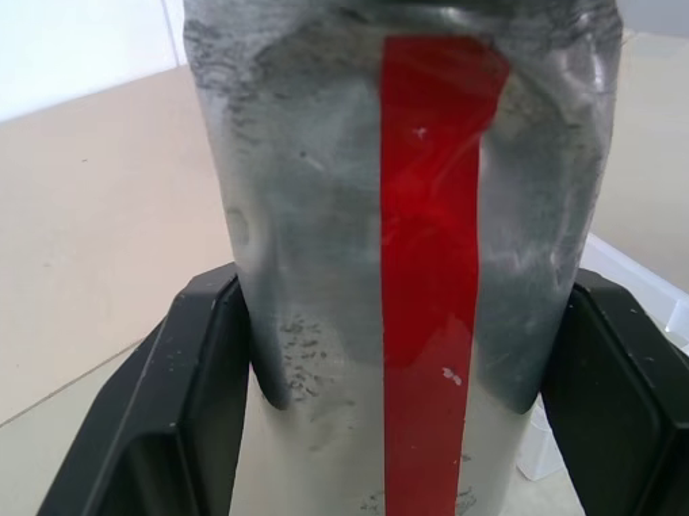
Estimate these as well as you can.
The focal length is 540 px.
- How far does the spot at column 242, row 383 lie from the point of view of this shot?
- The spot at column 242, row 383 appears at a camera distance of 8.6 cm.
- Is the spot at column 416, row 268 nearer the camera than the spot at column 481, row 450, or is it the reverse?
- The spot at column 416, row 268 and the spot at column 481, row 450 differ in depth, and the closer of them is the spot at column 416, row 268.
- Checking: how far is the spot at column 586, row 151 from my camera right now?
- Seen from the camera, the spot at column 586, row 151 lies at a depth of 6.1 cm.
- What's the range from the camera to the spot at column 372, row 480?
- The camera is separated from the spot at column 372, row 480 by 8.5 cm.
